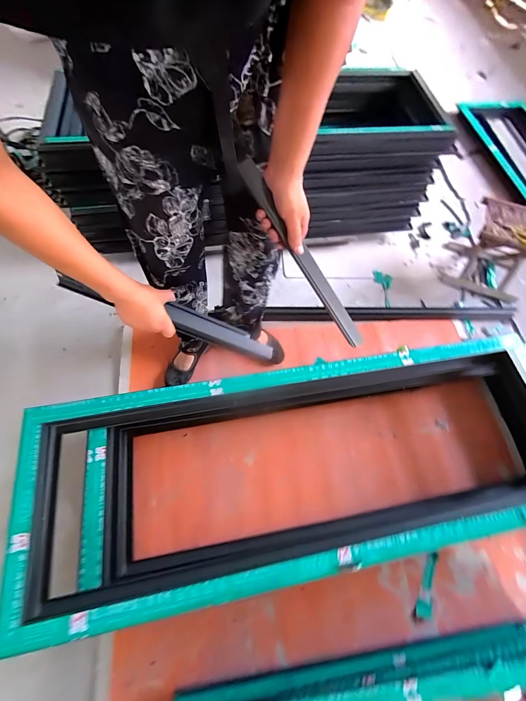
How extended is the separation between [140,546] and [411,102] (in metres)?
1.835

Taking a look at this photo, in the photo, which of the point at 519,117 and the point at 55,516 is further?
the point at 519,117

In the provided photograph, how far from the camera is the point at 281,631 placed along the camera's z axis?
2.637 ft

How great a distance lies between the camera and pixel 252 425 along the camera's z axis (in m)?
0.974

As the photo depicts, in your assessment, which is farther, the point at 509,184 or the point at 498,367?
the point at 509,184

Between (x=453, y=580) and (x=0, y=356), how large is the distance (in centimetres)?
168.9

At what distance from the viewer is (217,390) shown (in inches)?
31.29

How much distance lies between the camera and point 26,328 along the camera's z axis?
120.6 cm

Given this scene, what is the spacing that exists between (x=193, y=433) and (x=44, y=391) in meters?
0.620

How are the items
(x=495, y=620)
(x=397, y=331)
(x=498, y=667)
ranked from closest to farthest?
(x=498, y=667) < (x=495, y=620) < (x=397, y=331)

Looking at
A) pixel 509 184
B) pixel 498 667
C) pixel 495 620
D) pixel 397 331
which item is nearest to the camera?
pixel 498 667

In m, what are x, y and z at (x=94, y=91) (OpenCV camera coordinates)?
(-0.240, -0.368, 0.425)

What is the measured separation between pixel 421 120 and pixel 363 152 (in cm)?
23.4

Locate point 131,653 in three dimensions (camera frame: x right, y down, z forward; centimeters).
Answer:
(-34.7, 79.7, 78.7)

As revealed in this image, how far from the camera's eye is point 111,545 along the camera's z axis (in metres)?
0.752

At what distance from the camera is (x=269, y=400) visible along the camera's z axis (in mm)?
953

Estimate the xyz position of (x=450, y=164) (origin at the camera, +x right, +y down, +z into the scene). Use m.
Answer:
(1.079, -1.074, 1.725)

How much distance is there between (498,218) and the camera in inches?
45.65

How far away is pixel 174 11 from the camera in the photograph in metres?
0.352

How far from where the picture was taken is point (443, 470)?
1.002 metres

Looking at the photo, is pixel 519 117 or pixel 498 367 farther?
pixel 519 117

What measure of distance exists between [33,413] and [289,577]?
725 millimetres

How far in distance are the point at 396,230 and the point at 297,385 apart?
3.222 ft
